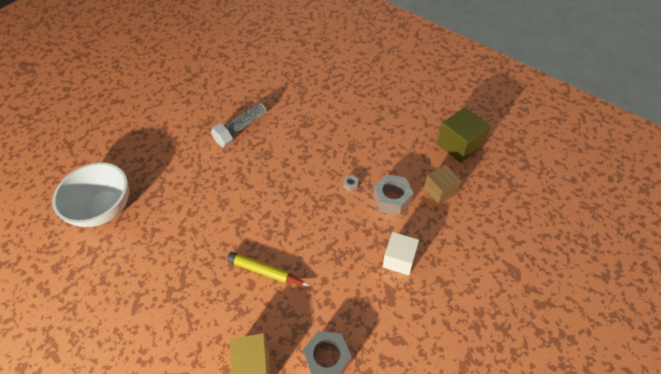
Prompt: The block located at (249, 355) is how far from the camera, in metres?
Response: Estimated at 0.404 m.

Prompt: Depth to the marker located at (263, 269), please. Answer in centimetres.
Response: The depth is 47.1 cm.

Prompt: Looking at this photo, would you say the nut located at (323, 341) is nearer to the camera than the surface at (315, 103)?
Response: Yes

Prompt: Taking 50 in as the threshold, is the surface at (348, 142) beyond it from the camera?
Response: No

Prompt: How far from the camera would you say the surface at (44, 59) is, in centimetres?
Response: About 69.3 cm.

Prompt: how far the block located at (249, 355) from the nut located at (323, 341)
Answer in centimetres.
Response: Straight line: 6.8 cm.

